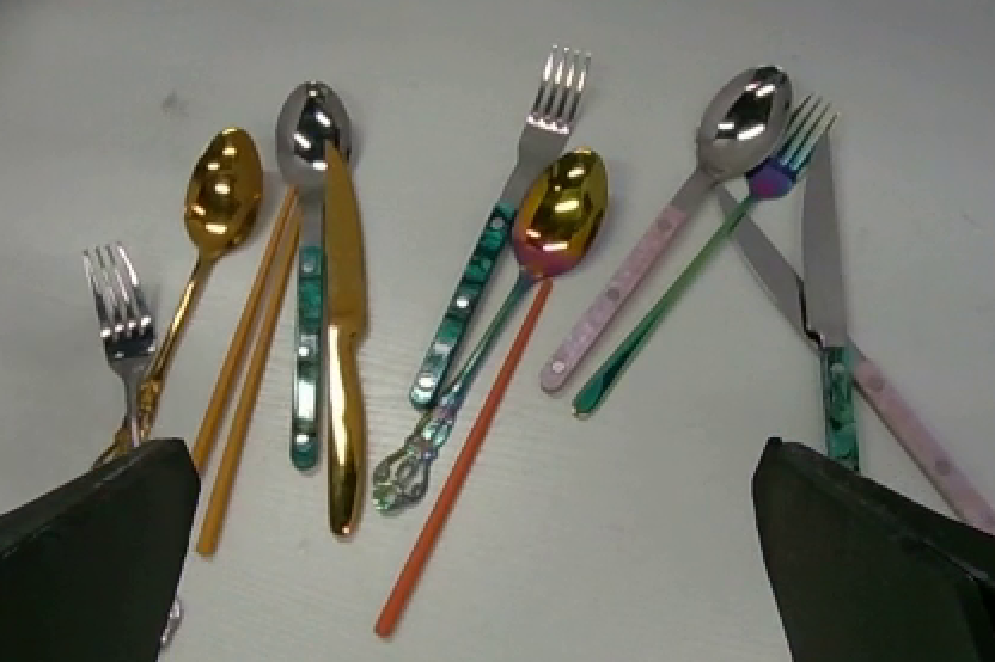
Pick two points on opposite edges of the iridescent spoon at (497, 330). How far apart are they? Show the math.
Actual span ≈ 19.4 cm
Endpoints: (400, 507), (595, 154)
Apparent span = √((595 - 400)² + (507 - 154)²) = 403 px
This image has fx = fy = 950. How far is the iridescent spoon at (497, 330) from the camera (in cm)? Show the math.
Distance from the camera = focal length · actual span / apparent span = 950 · 19.4 / 403 = 45.7 cm
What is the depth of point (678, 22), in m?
0.533
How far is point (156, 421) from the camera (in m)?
0.461
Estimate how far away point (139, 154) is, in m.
0.530
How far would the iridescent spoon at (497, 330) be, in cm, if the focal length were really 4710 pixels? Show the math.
Distance from the camera = focal length · actual span / apparent span = 4710 · 19.4 / 403 = 226.7 cm
